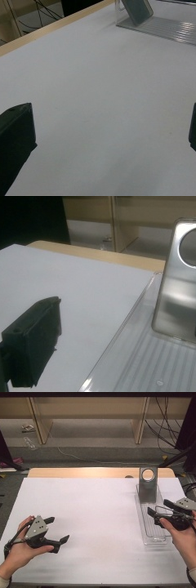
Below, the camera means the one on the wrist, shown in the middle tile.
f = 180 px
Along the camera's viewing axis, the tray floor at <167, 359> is 22.4 cm out.
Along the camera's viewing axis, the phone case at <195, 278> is 23.1 cm out.
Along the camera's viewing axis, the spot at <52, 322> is 8.7 cm out.
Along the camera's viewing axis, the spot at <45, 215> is 146.1 cm out.
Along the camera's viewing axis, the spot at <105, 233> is 244.2 cm out.
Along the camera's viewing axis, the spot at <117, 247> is 193.9 cm out.
